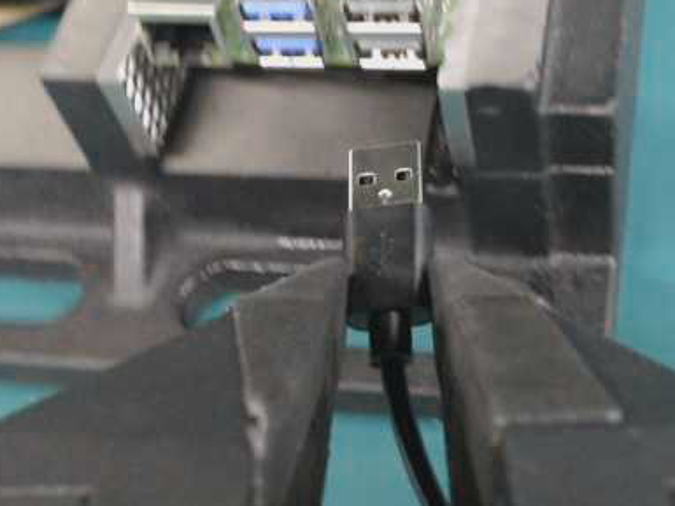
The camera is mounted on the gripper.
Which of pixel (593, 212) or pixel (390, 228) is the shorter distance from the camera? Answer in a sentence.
Pixel (390, 228) is nearer the lens.
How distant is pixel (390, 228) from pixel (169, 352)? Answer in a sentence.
It's about 5.5 centimeters.
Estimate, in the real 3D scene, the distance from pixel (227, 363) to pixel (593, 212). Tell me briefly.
~11.7 centimeters
